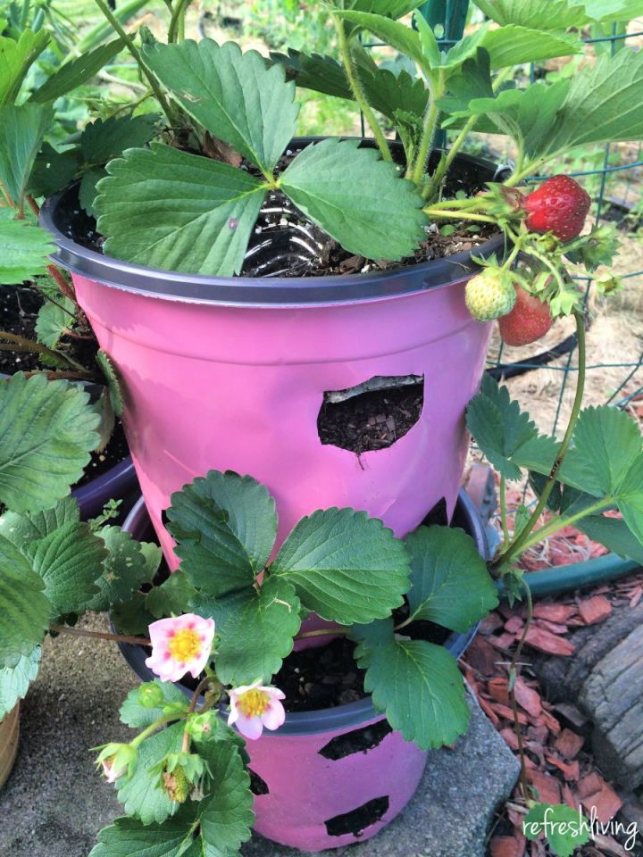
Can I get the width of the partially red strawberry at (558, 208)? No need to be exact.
3 centimeters.
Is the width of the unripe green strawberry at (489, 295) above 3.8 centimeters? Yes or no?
No.
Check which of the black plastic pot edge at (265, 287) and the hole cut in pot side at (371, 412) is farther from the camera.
The hole cut in pot side.
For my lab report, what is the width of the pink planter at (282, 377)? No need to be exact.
24 centimeters.
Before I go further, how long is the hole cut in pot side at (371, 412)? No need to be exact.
7 centimeters.
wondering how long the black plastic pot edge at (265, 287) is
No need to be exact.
23 centimeters.
